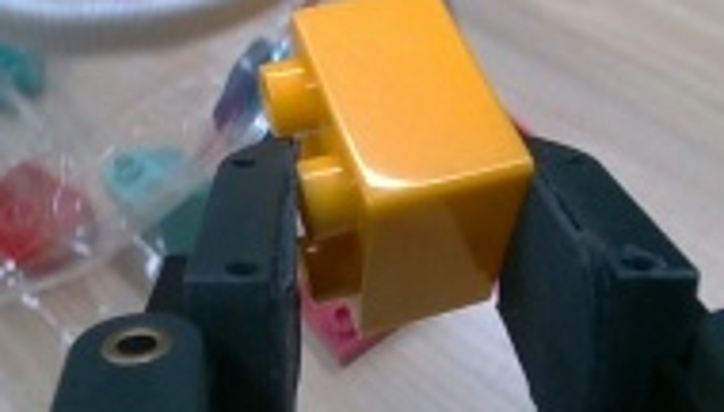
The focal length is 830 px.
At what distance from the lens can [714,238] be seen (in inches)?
11.20

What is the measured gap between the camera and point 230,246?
0.078m

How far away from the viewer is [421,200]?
89 millimetres

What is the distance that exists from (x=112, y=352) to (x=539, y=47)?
297mm

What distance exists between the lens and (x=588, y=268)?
7.6 cm

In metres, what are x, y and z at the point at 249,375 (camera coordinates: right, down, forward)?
(-0.010, 0.015, 0.075)

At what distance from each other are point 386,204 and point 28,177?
0.232 m

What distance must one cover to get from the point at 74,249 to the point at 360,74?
218 millimetres

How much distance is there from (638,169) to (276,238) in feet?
0.812

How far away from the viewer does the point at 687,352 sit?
0.247 ft

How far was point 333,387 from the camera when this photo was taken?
26.0cm

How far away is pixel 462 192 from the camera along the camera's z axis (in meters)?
0.089

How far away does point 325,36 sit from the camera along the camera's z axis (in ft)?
0.337

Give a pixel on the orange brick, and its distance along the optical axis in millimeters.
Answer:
(402, 150), 91 millimeters

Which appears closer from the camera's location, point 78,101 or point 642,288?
point 642,288

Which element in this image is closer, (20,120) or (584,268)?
(584,268)

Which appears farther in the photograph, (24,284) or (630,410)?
(24,284)

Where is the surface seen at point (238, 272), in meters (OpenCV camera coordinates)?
(-0.011, 0.006, 0.075)
